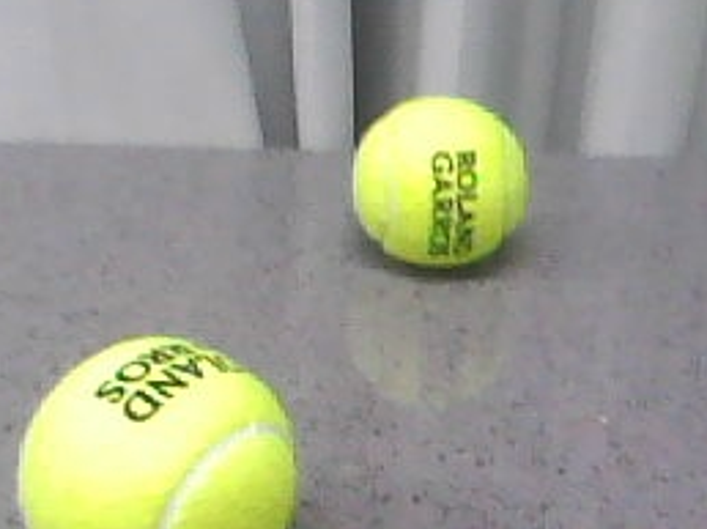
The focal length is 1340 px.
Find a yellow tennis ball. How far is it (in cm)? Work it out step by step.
Pixel: (160, 453)
Edges: (20, 474), (294, 474)
Apparent size = 294 - 20 = 274 px
Physical size ≈ 6.6 cm
Distance = focal length * physical size / apparent size = 1340 * 6.6 / 274 = 32.3 cm
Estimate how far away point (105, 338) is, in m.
0.48
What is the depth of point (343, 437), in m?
0.43
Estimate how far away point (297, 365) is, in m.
0.47
